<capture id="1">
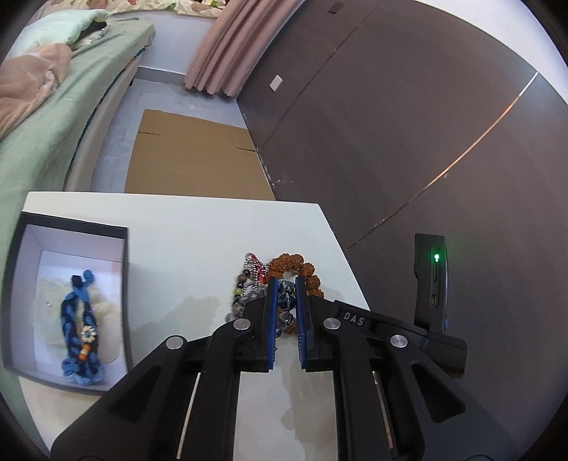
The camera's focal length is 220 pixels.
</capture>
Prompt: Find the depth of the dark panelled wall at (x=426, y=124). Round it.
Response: 0.51 metres

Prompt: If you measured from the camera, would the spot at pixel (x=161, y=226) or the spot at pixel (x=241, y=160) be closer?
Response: The spot at pixel (x=161, y=226)

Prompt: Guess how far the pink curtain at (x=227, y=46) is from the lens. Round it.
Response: 1.02 metres

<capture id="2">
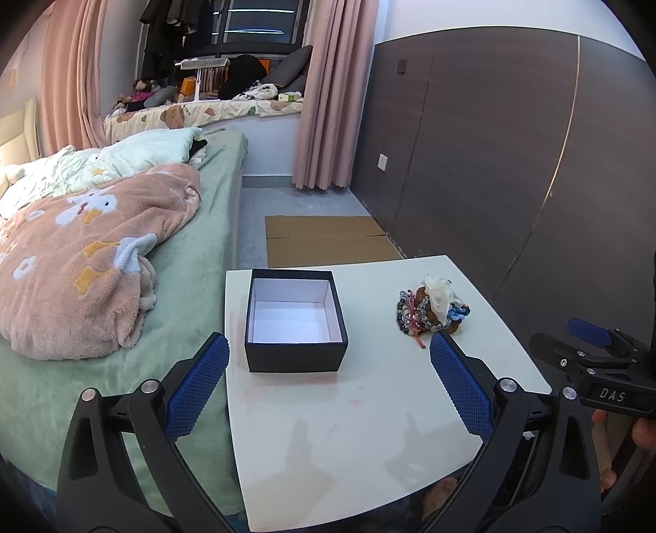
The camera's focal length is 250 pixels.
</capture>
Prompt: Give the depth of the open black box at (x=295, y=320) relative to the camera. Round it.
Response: 0.33 metres

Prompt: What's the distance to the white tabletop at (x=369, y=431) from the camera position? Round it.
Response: 0.22 metres

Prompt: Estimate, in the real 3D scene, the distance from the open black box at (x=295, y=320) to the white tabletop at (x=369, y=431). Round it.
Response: 0.17 metres

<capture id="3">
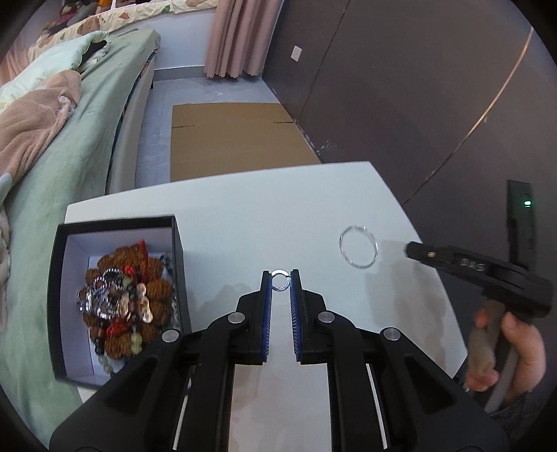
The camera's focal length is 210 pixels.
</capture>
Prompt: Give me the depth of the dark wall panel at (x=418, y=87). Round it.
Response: 0.46 metres

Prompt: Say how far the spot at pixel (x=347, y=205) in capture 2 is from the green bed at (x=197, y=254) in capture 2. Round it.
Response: 1.42 metres

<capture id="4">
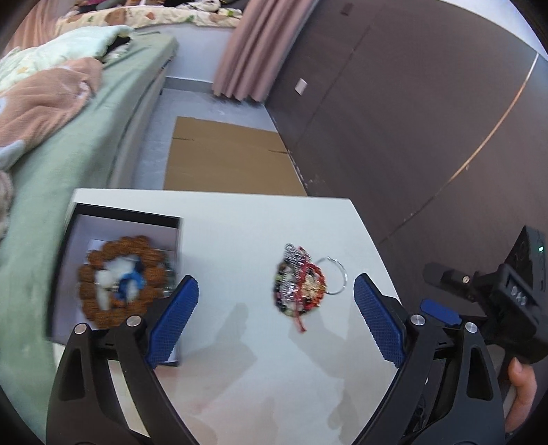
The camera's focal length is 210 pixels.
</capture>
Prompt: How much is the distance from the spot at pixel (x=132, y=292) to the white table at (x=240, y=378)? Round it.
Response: 0.12 metres

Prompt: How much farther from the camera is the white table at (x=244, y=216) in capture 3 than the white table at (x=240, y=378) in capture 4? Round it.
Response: 0.06 metres

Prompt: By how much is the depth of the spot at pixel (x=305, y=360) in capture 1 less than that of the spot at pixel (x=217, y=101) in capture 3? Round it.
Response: 1.05 metres

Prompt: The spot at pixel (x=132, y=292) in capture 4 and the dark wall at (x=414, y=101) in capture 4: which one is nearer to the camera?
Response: The spot at pixel (x=132, y=292) in capture 4

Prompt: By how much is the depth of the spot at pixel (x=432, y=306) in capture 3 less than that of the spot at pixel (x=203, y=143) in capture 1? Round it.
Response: 0.81 metres

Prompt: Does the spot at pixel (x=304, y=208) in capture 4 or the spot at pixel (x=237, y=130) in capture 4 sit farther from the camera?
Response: The spot at pixel (x=237, y=130) in capture 4

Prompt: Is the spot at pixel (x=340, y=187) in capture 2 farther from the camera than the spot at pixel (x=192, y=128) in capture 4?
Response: Yes

